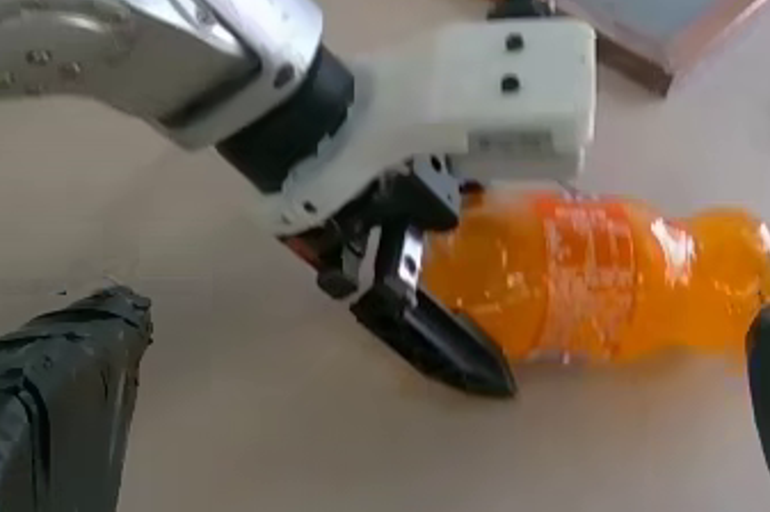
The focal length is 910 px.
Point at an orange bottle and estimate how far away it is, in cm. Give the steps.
Location: (595, 280)
Opposite edges: (634, 202), (634, 357)
Apparent size = 357 - 202 = 155 px
Physical size: about 5.9 cm
Depth = focal length * physical size / apparent size = 910 * 5.9 / 155 = 34.6 cm
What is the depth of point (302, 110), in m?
0.28
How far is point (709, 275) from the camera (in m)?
0.34
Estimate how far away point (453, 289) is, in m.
0.33
